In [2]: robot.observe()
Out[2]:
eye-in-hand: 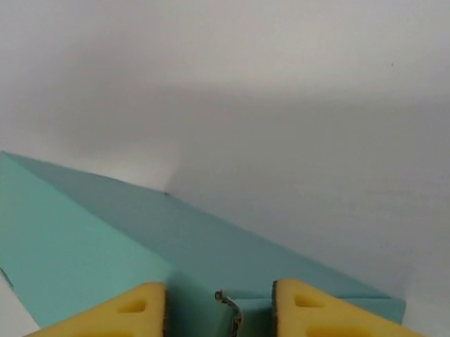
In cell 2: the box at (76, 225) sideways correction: Left by 45 millimetres.
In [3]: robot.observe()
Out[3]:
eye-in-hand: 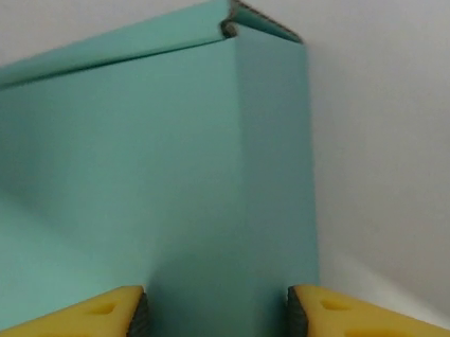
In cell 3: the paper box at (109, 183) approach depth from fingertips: 18 millimetres.
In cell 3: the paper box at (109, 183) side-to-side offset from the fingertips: Left by 27 millimetres.
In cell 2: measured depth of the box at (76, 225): 129 millimetres.
